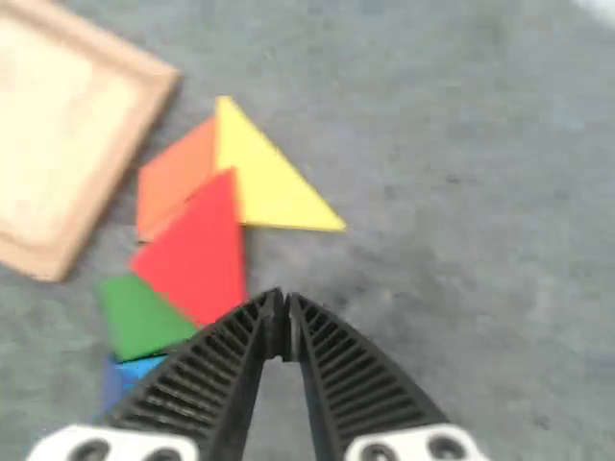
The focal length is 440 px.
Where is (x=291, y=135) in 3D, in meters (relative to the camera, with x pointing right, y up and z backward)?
(-0.006, 0.049, -0.241)

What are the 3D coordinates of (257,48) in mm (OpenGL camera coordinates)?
(-26, 100, -247)

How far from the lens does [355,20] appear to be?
0.272 meters

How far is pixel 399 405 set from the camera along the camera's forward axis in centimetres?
8.3

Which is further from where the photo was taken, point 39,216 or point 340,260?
point 340,260

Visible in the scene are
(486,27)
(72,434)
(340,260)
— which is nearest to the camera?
(72,434)

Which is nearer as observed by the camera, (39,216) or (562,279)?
(39,216)

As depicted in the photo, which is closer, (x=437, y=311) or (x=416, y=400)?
(x=416, y=400)

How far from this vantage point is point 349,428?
7.7 centimetres

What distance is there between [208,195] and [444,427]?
15.9 cm

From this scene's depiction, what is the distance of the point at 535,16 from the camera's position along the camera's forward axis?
12.86 inches

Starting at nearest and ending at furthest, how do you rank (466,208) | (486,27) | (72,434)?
(72,434)
(466,208)
(486,27)

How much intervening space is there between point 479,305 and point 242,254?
0.139 m

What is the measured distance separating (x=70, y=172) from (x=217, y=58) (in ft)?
0.319

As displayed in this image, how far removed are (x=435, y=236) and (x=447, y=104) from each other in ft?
0.295

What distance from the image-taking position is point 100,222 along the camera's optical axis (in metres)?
0.202

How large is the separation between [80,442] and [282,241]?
0.162 metres

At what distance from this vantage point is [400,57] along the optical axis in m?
0.277

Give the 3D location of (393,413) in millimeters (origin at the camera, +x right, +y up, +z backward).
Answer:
(17, -34, -80)

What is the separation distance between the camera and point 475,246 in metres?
0.259

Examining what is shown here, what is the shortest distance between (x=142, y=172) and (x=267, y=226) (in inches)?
2.62

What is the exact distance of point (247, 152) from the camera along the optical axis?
0.751ft

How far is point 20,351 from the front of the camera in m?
0.181
